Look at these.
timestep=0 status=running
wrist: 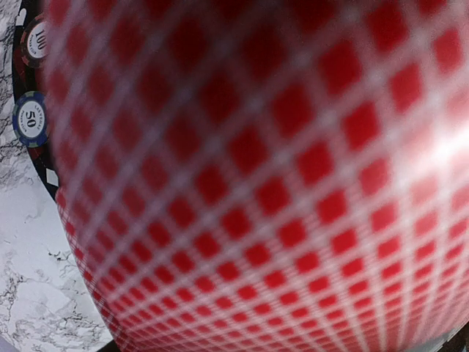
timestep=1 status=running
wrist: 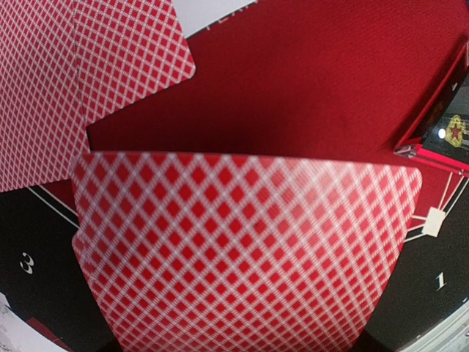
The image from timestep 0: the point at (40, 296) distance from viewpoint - 18.7cm
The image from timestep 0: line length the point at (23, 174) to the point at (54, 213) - 4.3cm
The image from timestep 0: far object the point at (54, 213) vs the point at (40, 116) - the point at (54, 213)
